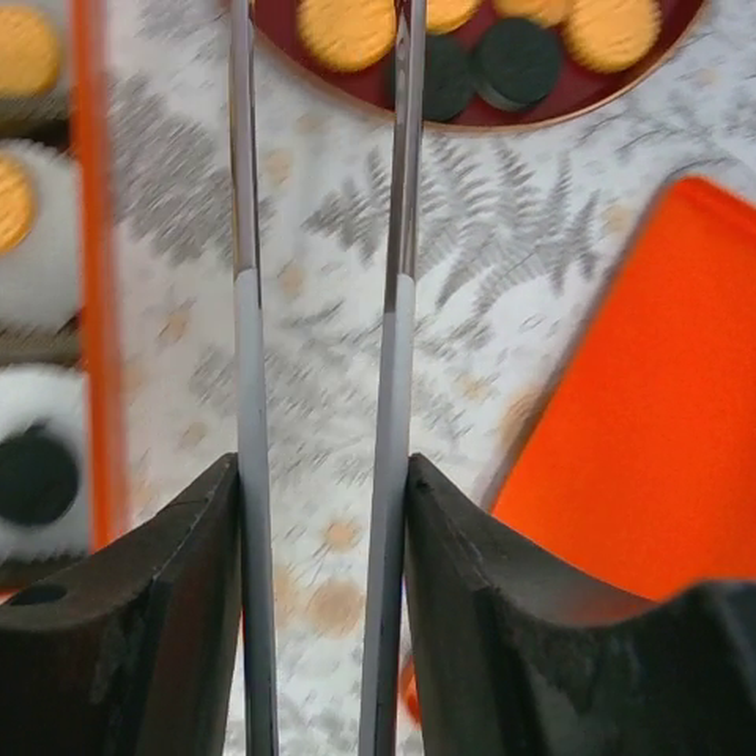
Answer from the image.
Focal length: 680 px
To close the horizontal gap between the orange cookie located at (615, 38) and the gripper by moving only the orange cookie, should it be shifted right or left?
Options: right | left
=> left
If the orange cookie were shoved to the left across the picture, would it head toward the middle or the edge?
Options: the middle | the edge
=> the middle
